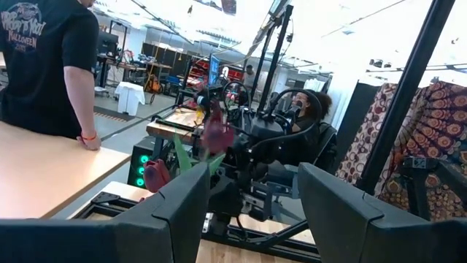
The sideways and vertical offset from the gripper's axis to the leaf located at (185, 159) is 103 millimetres to the left and 141 millimetres down.
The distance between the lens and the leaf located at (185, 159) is 441 millimetres.
